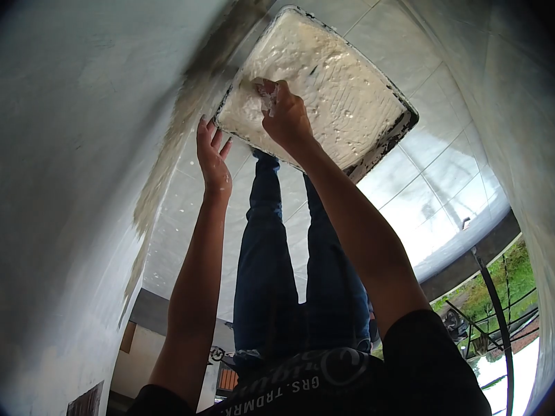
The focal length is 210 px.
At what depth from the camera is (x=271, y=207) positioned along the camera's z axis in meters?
0.700

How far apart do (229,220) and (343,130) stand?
1.051m

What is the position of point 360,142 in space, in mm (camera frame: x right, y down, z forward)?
(189, -148, 442)

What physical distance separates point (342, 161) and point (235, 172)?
0.681 meters

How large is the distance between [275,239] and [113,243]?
1.618ft

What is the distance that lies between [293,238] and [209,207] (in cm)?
110.2

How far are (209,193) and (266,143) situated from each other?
6.91 inches

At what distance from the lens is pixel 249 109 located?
15.62 inches

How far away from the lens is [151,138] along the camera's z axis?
43.6cm

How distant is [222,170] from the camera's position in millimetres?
313

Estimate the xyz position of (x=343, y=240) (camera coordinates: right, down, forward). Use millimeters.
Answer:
(98, 48, 301)

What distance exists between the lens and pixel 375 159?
451 mm

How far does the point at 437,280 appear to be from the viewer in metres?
1.574

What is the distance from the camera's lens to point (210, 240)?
0.319 m

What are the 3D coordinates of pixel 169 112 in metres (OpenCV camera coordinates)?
(-0.272, -0.247, 0.453)

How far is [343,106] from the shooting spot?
0.395 m

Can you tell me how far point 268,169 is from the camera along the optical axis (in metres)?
0.840
